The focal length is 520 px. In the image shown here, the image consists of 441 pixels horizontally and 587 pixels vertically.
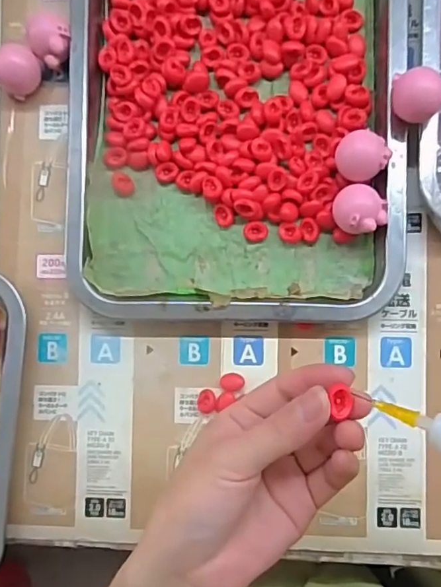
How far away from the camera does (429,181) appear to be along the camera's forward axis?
0.323 metres

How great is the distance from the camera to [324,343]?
0.336 m

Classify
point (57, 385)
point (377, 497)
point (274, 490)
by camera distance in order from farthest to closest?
point (57, 385), point (377, 497), point (274, 490)

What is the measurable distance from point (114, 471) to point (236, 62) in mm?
281

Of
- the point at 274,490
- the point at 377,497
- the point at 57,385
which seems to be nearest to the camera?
the point at 274,490

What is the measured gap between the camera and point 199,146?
1.153 feet

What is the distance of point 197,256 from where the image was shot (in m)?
0.351

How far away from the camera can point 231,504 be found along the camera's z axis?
214 mm

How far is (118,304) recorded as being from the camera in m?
0.332

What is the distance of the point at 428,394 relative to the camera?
324 mm

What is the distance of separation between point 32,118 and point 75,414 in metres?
0.203

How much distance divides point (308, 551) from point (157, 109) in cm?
30.5

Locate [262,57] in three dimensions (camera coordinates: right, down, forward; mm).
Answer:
(28, -151, 356)

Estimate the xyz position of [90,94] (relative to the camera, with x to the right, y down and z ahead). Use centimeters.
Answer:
(-8.2, -12.6, 35.6)

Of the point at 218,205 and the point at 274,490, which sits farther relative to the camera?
the point at 218,205

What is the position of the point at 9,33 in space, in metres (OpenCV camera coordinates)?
(-0.145, -0.177, 0.390)

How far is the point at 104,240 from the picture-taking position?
0.356 metres

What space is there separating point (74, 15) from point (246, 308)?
22.1 centimetres

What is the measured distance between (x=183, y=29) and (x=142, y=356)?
215 millimetres

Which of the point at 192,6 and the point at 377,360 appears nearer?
the point at 377,360

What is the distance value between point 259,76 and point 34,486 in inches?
12.20

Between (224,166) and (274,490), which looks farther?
(224,166)

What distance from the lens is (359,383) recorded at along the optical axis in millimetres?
330
